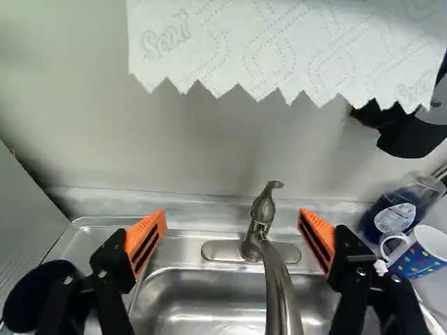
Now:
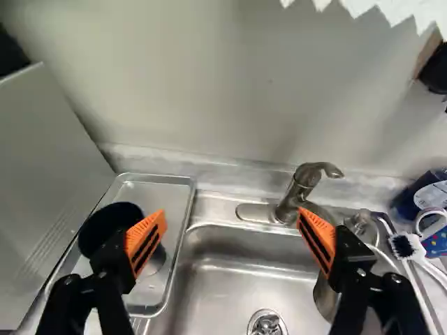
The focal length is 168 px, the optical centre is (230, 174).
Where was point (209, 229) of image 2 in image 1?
[173, 274]
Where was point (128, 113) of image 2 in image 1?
[80, 157]
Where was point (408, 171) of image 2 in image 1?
[364, 195]
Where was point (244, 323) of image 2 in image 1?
out of view
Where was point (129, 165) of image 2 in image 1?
[84, 209]
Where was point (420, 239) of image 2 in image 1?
[387, 264]
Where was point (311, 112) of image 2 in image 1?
[261, 149]
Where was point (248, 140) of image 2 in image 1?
[208, 176]
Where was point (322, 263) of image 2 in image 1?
on the gripper
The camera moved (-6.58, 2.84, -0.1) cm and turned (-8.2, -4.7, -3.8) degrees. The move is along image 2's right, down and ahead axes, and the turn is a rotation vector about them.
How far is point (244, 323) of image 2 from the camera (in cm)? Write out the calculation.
Match in image 1: out of view, so can't triangulate
Depth ≈ 47.0 cm
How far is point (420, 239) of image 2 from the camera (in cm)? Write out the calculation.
Match in image 1: (387, 264)
Lens distortion: too large to triangulate
Depth ≈ 39.8 cm
